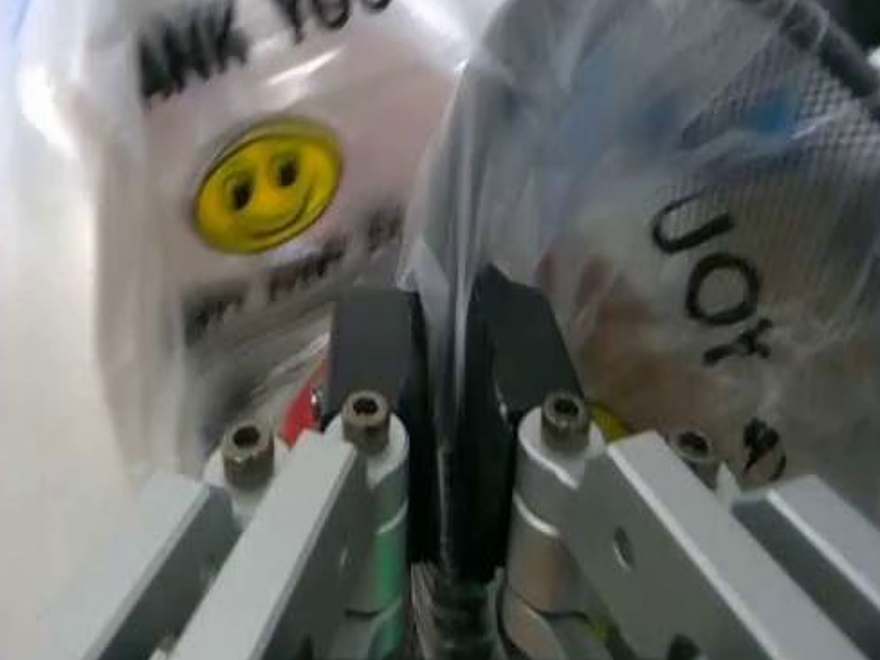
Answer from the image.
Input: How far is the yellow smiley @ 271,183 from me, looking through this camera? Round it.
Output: 17 inches
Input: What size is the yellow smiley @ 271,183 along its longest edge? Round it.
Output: 4 inches
